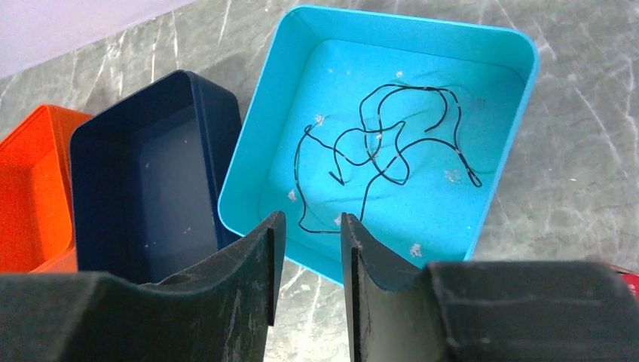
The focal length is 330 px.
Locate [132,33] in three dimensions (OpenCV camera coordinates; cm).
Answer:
(-24.8, -18.8, 41.7)

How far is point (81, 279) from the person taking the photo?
34mm

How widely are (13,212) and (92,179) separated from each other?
0.20m

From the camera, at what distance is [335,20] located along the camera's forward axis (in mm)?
249

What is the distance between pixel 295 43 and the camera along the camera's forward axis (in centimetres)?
27.6

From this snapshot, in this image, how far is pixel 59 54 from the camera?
480 millimetres

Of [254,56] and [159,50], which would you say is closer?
[254,56]

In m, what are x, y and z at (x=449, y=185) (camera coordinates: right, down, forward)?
(0.093, 0.004, 0.244)

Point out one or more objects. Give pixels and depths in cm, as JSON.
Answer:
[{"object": "navy tray", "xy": [167, 166], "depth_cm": 36.5}, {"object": "turquoise tray", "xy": [407, 26], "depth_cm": 22.1}, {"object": "orange tray", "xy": [31, 151], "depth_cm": 44.6}]

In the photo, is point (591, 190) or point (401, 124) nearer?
point (591, 190)

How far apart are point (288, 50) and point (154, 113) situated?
0.18 m

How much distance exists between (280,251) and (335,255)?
0.480 ft

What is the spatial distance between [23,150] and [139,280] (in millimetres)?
261

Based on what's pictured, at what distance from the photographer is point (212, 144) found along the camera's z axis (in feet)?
0.91

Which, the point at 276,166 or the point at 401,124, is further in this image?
the point at 276,166

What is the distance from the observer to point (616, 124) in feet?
0.69

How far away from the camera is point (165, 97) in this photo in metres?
0.33

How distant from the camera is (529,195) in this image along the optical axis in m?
0.23
